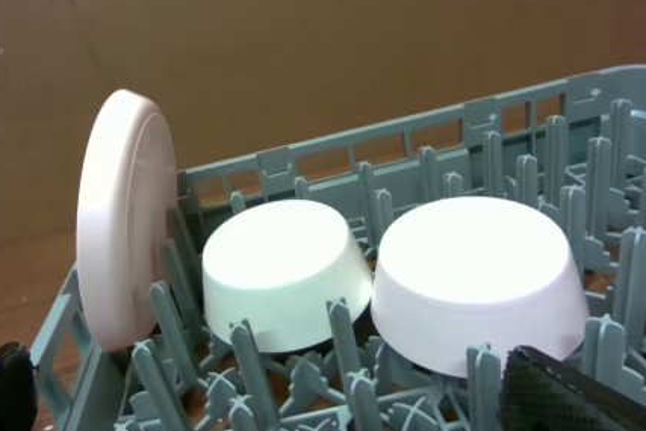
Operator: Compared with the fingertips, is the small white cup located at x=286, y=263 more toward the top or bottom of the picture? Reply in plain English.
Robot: The small white cup located at x=286, y=263 is closer to the top edge than the fingertips.
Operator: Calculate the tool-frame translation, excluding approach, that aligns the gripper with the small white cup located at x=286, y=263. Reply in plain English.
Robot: Aligning the claw with the small white cup located at x=286, y=263 in gripper coordinates takes 0.4 in to the right and 3.6 in down.
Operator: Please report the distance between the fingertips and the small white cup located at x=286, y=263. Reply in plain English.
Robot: From the fingertips, the distance to the small white cup located at x=286, y=263 comes to 7.9 in.
